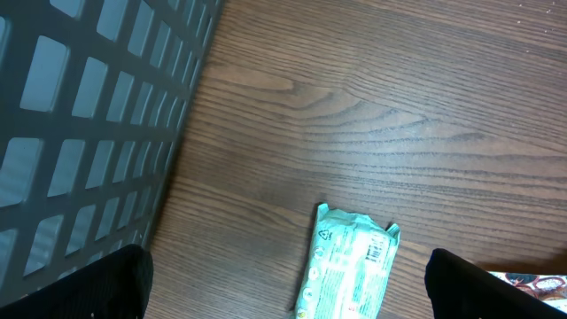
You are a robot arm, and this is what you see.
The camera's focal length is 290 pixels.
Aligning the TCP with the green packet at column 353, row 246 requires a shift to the right.
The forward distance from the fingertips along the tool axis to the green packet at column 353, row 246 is 12.7 centimeters.
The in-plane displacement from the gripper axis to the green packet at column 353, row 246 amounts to 6.2 centimeters to the right and 11.2 centimeters down.
